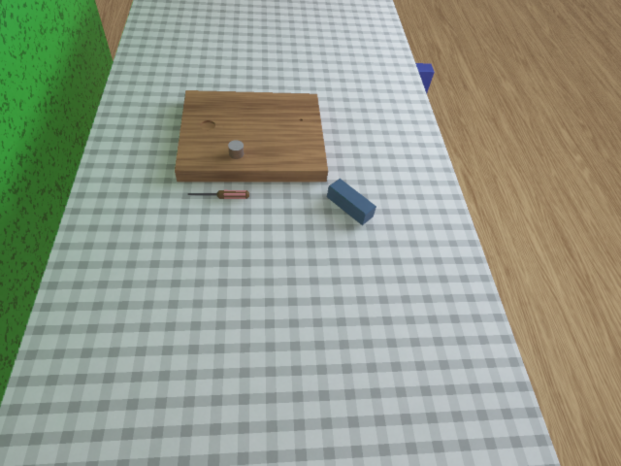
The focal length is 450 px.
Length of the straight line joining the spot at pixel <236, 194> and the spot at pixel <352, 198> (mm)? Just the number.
161
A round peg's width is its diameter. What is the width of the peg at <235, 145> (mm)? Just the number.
21
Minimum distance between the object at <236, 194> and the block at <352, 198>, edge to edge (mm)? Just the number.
110
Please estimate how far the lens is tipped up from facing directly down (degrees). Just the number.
37
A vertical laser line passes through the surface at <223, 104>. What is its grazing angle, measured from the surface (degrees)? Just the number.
90
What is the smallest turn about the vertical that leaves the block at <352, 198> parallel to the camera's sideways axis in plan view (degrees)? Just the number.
45
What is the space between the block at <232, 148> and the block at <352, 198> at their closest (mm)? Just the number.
21
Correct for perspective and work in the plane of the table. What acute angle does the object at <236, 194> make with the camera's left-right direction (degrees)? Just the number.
4
